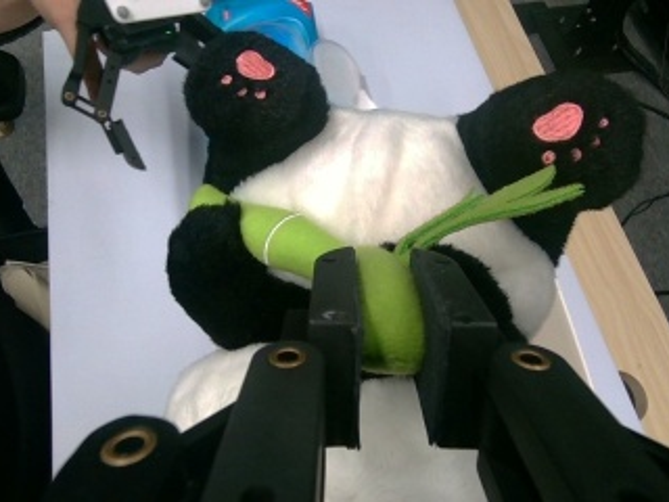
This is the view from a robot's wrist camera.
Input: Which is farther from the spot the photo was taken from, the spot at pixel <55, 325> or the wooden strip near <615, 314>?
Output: wooden strip near <615, 314>
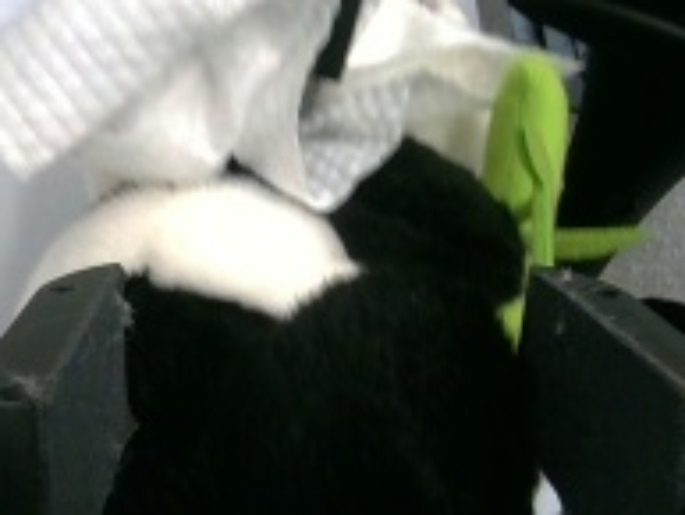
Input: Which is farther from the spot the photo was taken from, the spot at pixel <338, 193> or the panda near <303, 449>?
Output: spot at pixel <338, 193>
